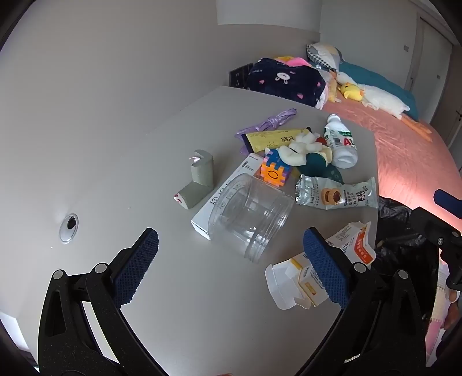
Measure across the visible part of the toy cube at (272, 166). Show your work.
Actual size: about 4.3 cm
Edges: (262, 163), (290, 173)
Apparent size = sqrt((290 - 262)^2 + (173 - 163)^2) = 30 px
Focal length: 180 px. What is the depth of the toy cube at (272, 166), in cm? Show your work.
Distance = focal length * actual size / apparent size = 180 * 4.3 / 30 = 25.8 cm
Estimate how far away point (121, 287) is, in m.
0.060
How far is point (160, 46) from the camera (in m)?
0.282
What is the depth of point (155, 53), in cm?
28.3
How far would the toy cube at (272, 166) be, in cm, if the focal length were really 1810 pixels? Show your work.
Distance = focal length * actual size / apparent size = 1810 * 4.3 / 30 = 259.4 cm
